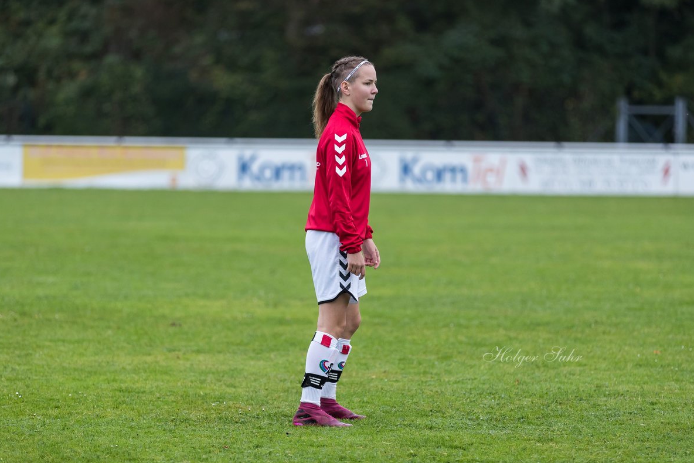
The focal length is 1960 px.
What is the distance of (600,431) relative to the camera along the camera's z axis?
11.1m

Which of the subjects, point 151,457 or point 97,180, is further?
point 97,180

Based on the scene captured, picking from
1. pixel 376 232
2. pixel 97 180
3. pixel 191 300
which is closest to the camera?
pixel 191 300

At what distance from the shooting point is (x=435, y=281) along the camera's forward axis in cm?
2446

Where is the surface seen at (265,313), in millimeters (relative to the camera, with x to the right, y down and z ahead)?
(-828, 834, 19843)

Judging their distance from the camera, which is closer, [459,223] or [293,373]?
[293,373]

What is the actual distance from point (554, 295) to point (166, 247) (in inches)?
401

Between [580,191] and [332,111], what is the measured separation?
4511 cm

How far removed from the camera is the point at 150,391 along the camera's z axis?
13116 mm

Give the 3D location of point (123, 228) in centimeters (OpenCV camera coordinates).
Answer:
(-411, -5, 3599)

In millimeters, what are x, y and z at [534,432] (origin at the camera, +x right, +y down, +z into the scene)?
(1057, 1136, 11057)

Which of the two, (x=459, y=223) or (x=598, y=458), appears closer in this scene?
(x=598, y=458)

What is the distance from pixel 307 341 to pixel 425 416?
5384mm

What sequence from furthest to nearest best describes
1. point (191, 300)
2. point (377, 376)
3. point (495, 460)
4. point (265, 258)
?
point (265, 258)
point (191, 300)
point (377, 376)
point (495, 460)

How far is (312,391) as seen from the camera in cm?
1135

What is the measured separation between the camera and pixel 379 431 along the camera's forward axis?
1110 cm

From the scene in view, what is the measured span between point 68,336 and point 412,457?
755 cm

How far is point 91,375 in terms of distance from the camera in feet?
46.1

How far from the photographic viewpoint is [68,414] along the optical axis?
38.6 ft

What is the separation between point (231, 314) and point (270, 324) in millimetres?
1076

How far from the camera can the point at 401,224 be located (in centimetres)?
3925

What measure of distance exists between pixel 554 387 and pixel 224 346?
13.0ft

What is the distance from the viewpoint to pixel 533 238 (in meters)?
34.5
